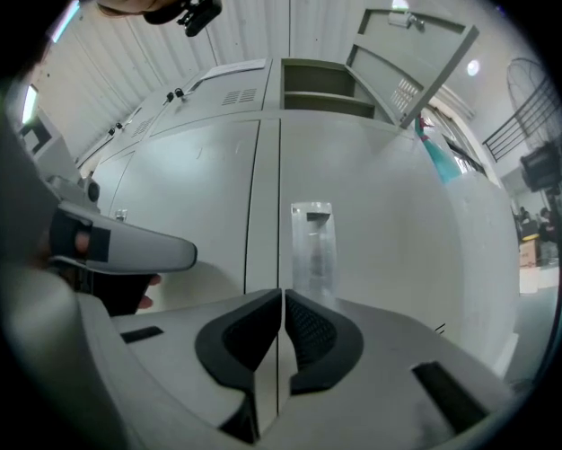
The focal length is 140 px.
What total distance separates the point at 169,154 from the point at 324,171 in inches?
9.62

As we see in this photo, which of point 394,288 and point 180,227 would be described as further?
point 180,227

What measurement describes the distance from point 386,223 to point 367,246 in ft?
0.126

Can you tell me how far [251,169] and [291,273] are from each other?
12.7cm

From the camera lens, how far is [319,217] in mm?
134

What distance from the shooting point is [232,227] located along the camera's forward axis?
0.459ft

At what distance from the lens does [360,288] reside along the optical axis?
0.115 m

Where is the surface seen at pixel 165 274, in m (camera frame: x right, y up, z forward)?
(-0.134, -0.058, 0.125)

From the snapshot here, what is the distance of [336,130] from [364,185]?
9.9 centimetres

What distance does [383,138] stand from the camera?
0.167 meters

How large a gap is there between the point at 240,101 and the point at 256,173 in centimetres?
19.3

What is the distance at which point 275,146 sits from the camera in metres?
0.162

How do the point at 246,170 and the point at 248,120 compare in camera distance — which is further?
the point at 248,120

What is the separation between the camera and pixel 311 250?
0.128 m

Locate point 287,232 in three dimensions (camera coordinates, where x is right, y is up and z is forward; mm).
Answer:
(7, -7, 134)

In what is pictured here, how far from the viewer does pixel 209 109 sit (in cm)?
20.3

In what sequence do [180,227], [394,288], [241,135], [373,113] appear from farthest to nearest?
[373,113] → [241,135] → [180,227] → [394,288]

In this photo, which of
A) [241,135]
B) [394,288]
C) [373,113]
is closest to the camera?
[394,288]

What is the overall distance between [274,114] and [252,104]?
61mm

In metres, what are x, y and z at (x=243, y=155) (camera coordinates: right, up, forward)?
(-0.049, 0.091, 0.163)

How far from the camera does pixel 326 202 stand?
13.7 cm

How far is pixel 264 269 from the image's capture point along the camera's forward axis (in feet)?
0.416
